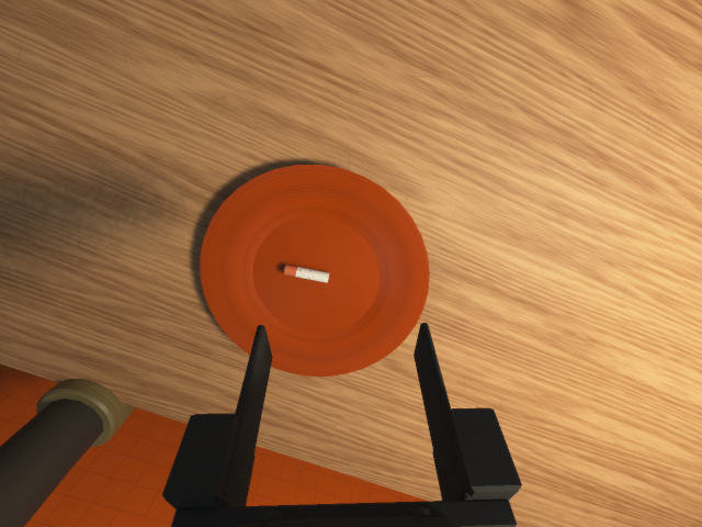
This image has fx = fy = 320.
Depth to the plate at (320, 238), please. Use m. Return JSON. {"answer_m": 0.312}
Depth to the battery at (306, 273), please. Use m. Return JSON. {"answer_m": 0.314}
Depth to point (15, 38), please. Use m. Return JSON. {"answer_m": 0.261}
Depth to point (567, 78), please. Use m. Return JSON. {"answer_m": 0.266}
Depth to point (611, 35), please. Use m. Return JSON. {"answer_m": 0.255}
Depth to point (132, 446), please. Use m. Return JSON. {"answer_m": 0.593}
